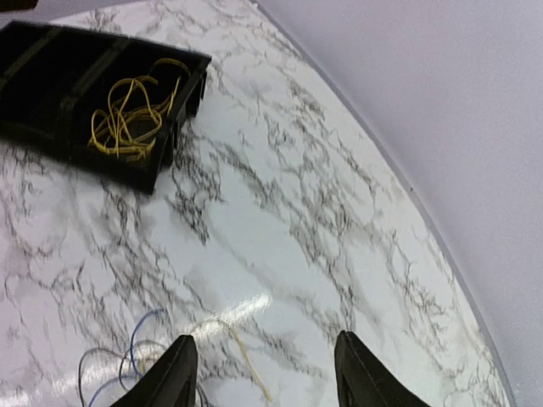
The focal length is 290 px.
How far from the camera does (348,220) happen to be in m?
0.37

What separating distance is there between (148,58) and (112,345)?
0.34m

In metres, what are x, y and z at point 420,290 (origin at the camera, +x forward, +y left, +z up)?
(0.356, -0.217, -0.124)

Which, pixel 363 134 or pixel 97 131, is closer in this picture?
pixel 97 131

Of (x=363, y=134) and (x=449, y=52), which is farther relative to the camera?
(x=363, y=134)

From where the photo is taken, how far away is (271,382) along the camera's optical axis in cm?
25.7

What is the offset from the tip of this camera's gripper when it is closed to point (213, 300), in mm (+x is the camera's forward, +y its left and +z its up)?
(188, 53, -48)

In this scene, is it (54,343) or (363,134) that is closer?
(54,343)

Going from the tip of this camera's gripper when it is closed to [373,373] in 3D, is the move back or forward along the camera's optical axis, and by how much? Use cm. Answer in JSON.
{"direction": "back", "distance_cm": 2.8}

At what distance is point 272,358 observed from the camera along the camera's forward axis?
0.27 metres

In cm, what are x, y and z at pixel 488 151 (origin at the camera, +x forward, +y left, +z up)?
(31.9, -30.9, 6.9)

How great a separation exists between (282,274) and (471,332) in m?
0.33

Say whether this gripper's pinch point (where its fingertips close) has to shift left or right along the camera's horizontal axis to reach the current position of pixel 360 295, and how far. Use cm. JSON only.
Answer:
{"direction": "right", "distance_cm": 11.4}

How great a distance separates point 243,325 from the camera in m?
0.28

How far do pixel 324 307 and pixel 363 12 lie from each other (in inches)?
18.09

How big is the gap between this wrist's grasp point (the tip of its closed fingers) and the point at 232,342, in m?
0.20

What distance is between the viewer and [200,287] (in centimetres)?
28.4

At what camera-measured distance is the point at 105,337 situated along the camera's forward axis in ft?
0.76

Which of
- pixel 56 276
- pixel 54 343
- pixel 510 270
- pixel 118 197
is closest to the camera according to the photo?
pixel 54 343

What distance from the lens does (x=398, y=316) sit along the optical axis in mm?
329

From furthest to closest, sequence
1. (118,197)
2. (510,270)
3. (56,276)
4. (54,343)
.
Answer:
1. (510,270)
2. (118,197)
3. (56,276)
4. (54,343)

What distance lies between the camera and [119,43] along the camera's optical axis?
303 millimetres

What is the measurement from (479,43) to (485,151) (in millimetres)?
148

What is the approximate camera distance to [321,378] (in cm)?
27.0

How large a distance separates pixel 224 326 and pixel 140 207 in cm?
15.5

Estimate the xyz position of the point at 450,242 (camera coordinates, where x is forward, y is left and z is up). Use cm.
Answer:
(41.1, -30.6, -6.7)

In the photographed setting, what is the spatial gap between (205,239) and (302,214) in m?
0.12
